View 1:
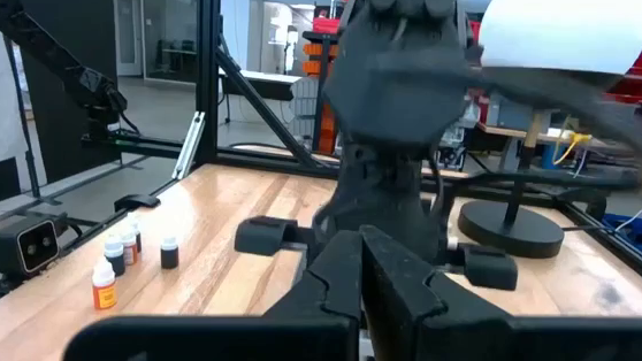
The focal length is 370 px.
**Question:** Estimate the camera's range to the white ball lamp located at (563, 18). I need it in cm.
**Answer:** 44.5 centimeters

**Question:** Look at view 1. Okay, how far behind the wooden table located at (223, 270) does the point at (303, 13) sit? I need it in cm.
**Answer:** 420.3 centimeters

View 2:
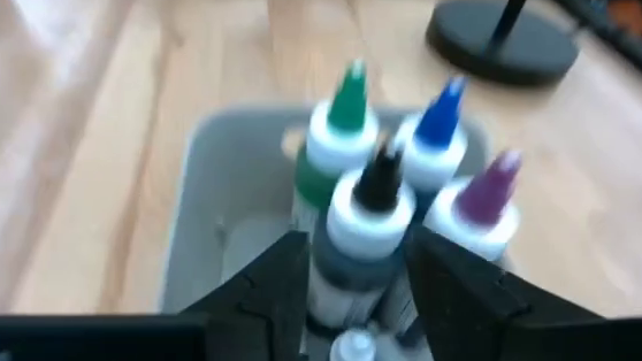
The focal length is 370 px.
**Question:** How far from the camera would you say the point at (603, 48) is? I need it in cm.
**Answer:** 43.7 centimeters

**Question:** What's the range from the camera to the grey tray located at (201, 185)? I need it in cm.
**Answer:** 17.6 centimeters

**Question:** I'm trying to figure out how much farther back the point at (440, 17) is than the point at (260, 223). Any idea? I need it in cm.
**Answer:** 15.9 centimeters

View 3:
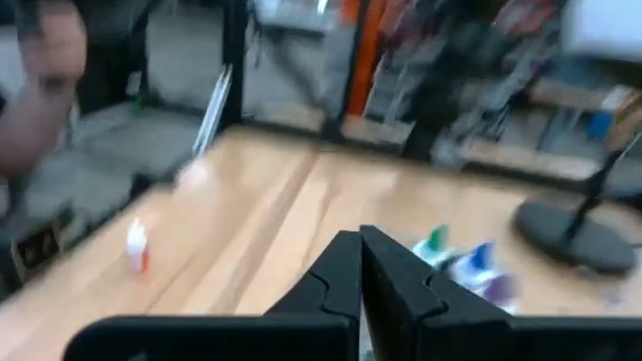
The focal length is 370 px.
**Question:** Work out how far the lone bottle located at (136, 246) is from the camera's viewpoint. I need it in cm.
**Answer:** 35.7 centimeters

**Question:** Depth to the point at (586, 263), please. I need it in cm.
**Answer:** 44.6 centimeters

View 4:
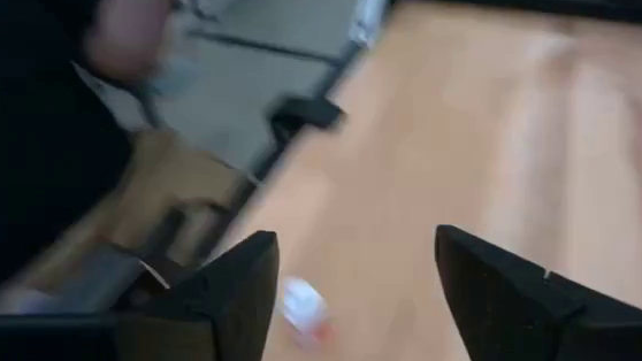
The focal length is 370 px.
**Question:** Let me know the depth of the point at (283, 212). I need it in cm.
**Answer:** 24.4 centimeters

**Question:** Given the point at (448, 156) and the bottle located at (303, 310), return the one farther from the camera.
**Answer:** the point at (448, 156)

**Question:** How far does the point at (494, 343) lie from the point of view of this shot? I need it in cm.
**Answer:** 7.8 centimeters

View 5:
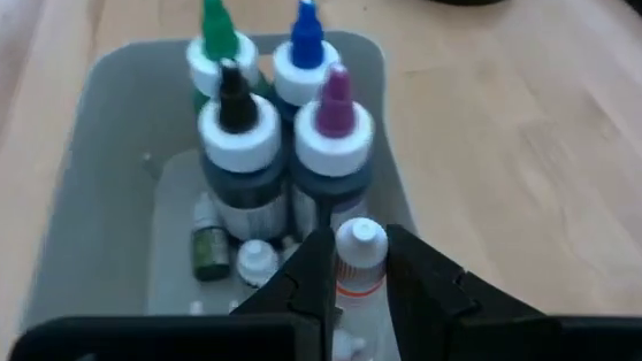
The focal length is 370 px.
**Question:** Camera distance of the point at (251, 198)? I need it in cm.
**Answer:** 15.0 centimeters

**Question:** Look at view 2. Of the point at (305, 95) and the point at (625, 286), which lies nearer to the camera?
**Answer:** the point at (625, 286)

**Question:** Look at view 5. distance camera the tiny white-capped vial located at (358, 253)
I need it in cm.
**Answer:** 9.3 centimeters

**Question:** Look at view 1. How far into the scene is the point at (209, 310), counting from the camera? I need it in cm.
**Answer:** 36.2 centimeters

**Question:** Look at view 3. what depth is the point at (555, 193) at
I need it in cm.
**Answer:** 65.2 centimeters

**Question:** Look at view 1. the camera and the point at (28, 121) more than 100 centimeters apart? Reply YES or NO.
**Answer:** YES

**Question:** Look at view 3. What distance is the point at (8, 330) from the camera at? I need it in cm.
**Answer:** 29.6 centimeters

